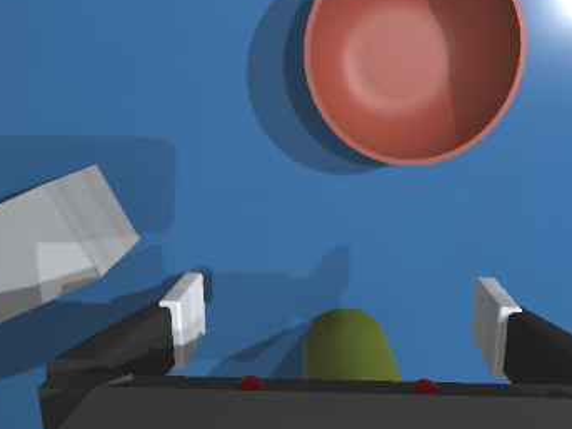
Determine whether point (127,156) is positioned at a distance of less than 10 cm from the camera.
Nope.
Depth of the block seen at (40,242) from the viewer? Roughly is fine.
21 cm.
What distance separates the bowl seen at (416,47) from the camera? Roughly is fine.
23 cm.
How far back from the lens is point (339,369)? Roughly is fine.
22 cm.
